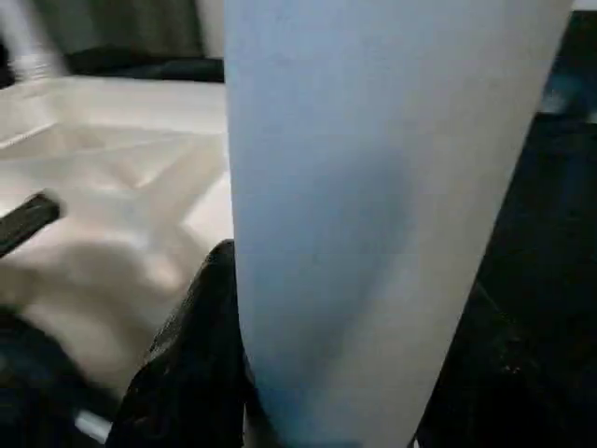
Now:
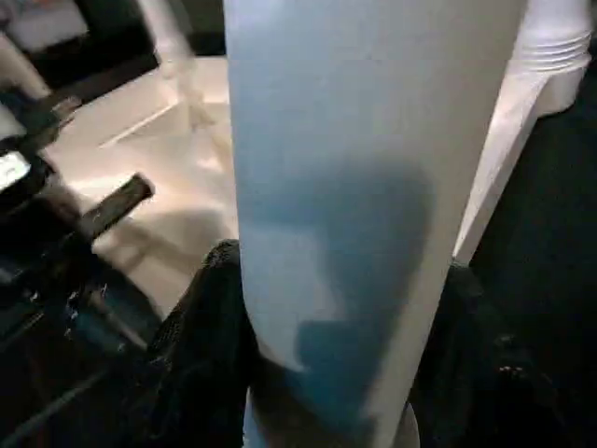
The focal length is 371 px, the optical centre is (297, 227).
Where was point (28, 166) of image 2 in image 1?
out of view
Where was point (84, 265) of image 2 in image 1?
out of view
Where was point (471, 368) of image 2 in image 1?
on the gripper
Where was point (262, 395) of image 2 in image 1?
on the gripper
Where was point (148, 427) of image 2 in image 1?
on the gripper
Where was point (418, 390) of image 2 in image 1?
on the gripper
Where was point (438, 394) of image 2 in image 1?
on the gripper
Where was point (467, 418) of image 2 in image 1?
on the gripper
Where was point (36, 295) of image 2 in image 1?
out of view
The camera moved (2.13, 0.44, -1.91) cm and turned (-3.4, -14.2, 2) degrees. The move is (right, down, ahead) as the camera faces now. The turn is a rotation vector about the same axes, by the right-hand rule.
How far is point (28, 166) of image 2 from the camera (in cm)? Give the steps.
Match in image 1: out of view, so can't triangulate
Estimated depth ≈ 18.5 cm
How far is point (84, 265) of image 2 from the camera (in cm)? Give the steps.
Match in image 1: out of view, so can't triangulate
Estimated depth ≈ 21.4 cm
